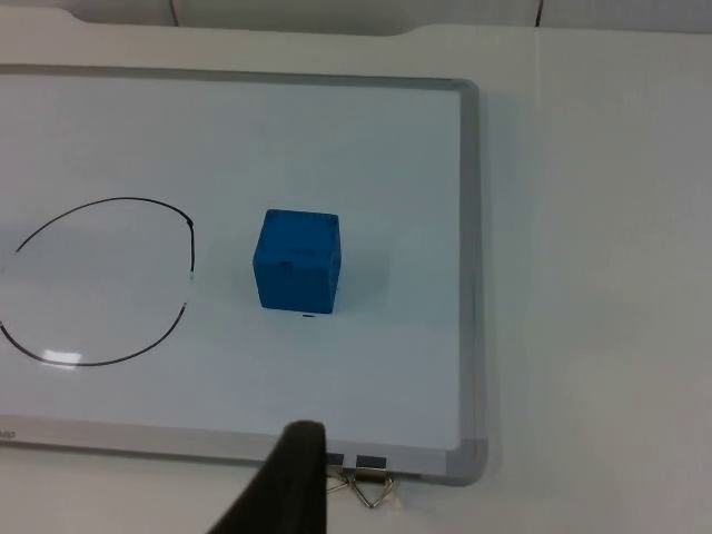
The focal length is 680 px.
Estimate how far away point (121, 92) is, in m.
0.636
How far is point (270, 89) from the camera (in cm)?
63.0
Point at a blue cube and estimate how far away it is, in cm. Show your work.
Pixel: (297, 261)
Endpoints: (292, 311), (301, 212)
Apparent size = sqrt((301 - 292)^2 + (311 - 212)^2) = 99 px
Real size: about 6.7 cm
Depth = focal length * real size / apparent size = 680 * 6.7 / 99 = 46.0 cm
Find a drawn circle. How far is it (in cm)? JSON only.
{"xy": [101, 279], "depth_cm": 49.1}
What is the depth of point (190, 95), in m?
0.630
